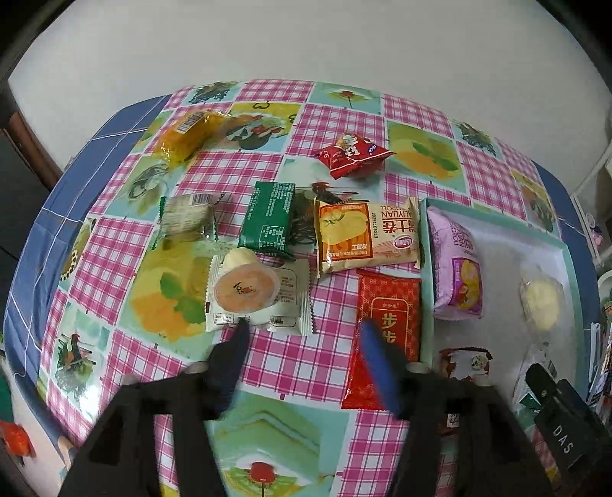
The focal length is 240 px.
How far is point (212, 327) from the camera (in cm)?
17.3
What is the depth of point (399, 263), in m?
0.20
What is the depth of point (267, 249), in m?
0.19
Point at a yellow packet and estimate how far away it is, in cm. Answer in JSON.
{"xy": [189, 133], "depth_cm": 24.2}
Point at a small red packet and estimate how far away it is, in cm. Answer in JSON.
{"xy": [353, 154], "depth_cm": 21.4}
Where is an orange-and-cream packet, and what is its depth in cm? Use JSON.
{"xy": [367, 237], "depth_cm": 18.2}
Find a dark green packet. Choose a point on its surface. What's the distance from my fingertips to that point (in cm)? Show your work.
Where the fingertips would meet: pixel (304, 324), depth: about 13.1 cm
Dark green packet: pixel (269, 220), depth: about 19.5 cm
Forward = object depth - fingertip depth = 19.5 - 13.1 = 6.4 cm
Right of the fingertips: about -2.9 cm
Down from the fingertips: about -7.1 cm
Straight-line distance = sqrt(forward^2 + right^2 + down^2) = sqrt(6.4^2 + (-2.9)^2 + (-7.1)^2) = 10.0 cm
